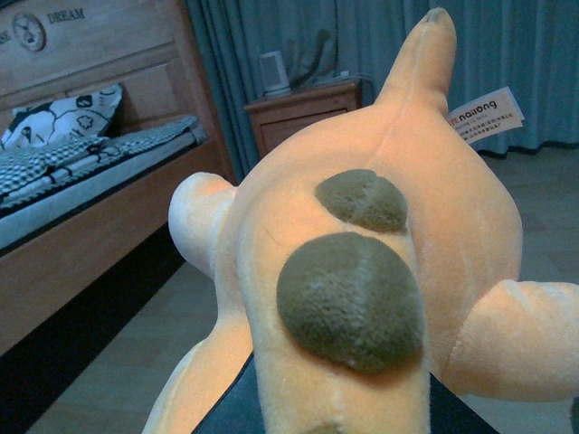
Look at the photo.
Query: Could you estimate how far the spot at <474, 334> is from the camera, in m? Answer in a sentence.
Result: The spot at <474, 334> has a depth from the camera of 0.113m.
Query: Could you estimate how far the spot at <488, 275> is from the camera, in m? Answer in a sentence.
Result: The spot at <488, 275> has a depth from the camera of 0.121m.
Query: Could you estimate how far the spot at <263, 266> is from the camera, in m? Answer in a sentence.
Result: The spot at <263, 266> has a depth from the camera of 0.069m.
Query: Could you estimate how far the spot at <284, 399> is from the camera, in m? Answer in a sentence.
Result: The spot at <284, 399> has a depth from the camera of 0.059m.
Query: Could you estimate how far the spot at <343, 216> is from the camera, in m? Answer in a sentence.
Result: The spot at <343, 216> has a depth from the camera of 0.071m.
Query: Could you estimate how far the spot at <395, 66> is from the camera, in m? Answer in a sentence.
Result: The spot at <395, 66> has a depth from the camera of 0.170m.
